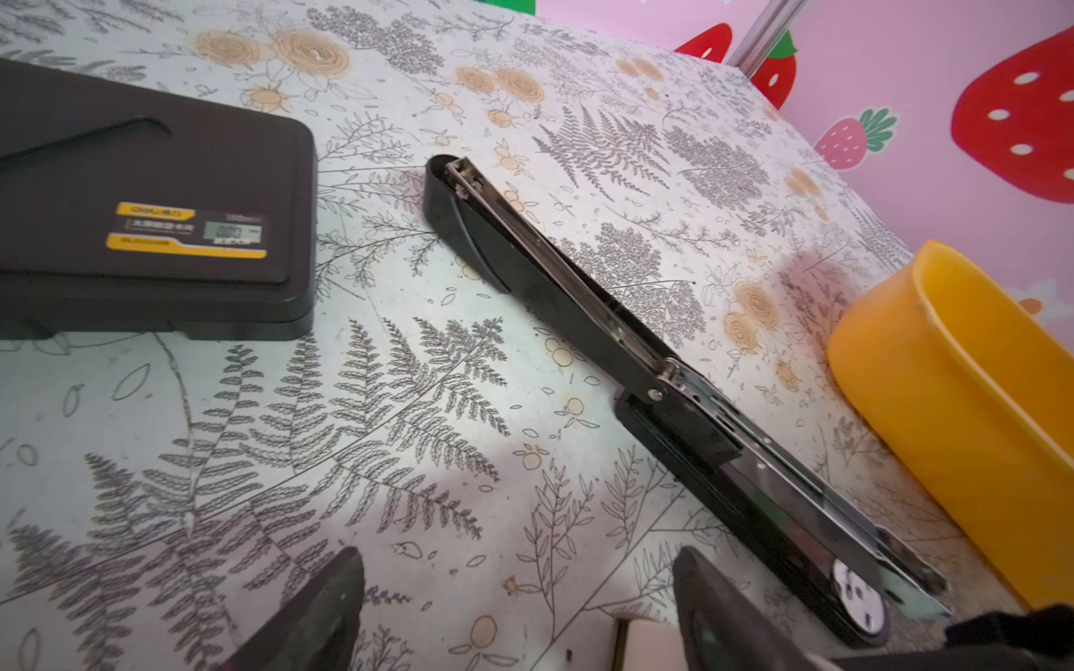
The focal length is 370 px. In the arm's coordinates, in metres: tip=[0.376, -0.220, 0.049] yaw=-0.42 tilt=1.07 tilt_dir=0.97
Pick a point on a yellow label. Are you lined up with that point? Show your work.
Yellow label: at (128, 243)
Going straight down, the gripper lands at: (478, 580)
Error right in the image ≈ -0.119 m
Error up in the image ≈ 0.077 m
Image right, in the arm's axes = (cos(yaw), sin(yaw)) = (cos(-0.42), sin(-0.42)) = (0.913, -0.408)
Image up, in the arm's axes = (-sin(yaw), cos(yaw)) = (0.408, 0.913)
Move = error right × image right + error up × image up = -0.119 × (0.913, -0.408) + 0.077 × (0.408, 0.913) = (-0.077, 0.119) m
Target = tip + move = (0.376, -0.220) + (-0.077, 0.119) = (0.299, -0.101) m
Distance to move = √((-0.077)² + 0.119²) = 0.142 m
Lined up (within 0.02 m)? 0.142 ≥ 0.02, so no
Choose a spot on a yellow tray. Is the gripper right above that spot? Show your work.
Yellow tray: at (956, 376)
Going straight down, the gripper lands at: (478, 580)
Error right in the image ≈ 0.243 m
Error up in the image ≈ 0.089 m
Image right, in the arm's axes = (cos(yaw), sin(yaw)) = (cos(-0.42), sin(-0.42)) = (0.913, -0.408)
Image up, in the arm's axes = (-sin(yaw), cos(yaw)) = (0.408, 0.913)
Move = error right × image right + error up × image up = 0.243 × (0.913, -0.408) + 0.089 × (0.408, 0.913) = (0.258, -0.018) m
Target = tip + move = (0.376, -0.220) + (0.258, -0.018) = (0.634, -0.238) m
Distance to move = √(0.258² + (-0.018)²) = 0.259 m
Lined up (within 0.02 m)? 0.259 ≥ 0.02, so no
